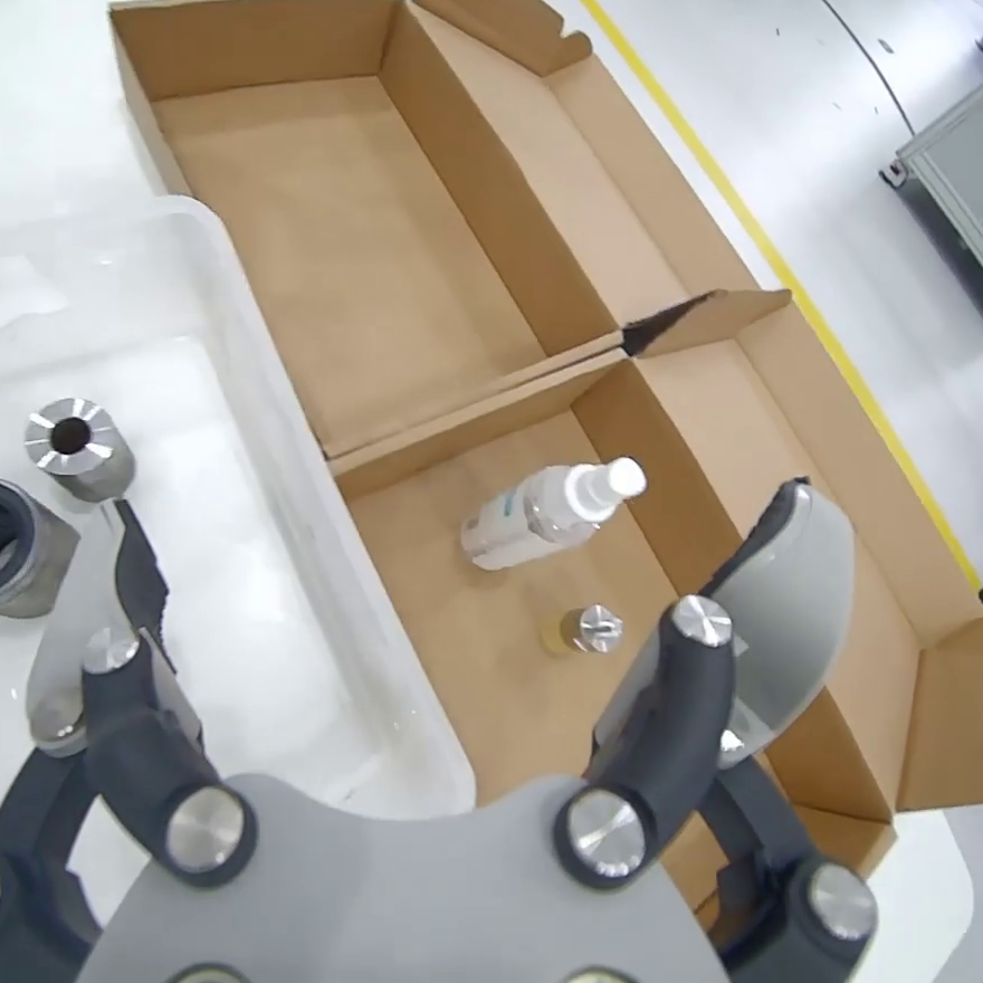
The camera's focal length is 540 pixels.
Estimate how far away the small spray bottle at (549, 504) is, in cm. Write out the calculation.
Actual size ≈ 3.9 cm
Edges: (534, 473), (571, 547)
Size in pixels = sqrt((571 - 534)^2 + (547 - 473)^2) = 83 px
Distance from the camera = focal length * actual size / size in pixels = 540 * 3.9 / 83 = 25.4 cm
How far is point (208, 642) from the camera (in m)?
0.28
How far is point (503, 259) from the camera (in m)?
0.40
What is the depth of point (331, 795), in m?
0.27
